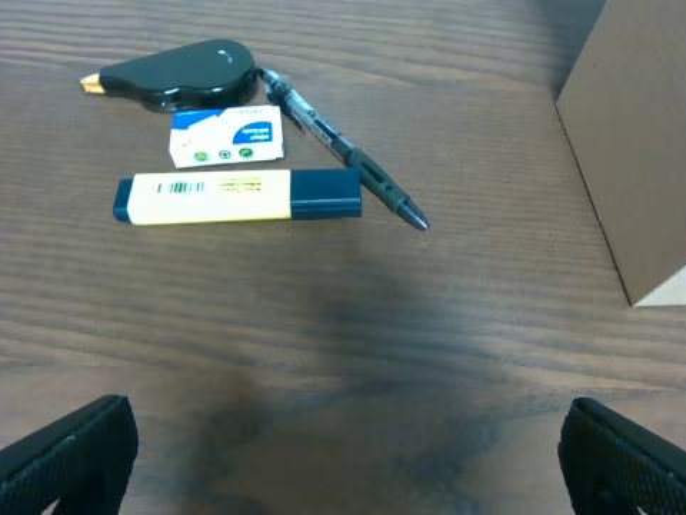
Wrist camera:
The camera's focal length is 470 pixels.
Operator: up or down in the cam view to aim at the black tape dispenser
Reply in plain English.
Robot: It has to go up to point at the black tape dispenser.
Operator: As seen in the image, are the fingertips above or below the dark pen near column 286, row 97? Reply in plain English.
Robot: In the image, the fingertips are below the dark pen near column 286, row 97.
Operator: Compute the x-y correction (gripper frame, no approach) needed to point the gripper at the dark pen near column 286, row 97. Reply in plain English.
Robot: To center the dark pen near column 286, row 97 on the tool axis, the gripper moves 0.033 m left and 0.039 m up.
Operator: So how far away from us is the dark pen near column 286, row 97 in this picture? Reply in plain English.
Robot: That's 0.259 m.
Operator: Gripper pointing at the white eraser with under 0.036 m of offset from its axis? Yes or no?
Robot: No.
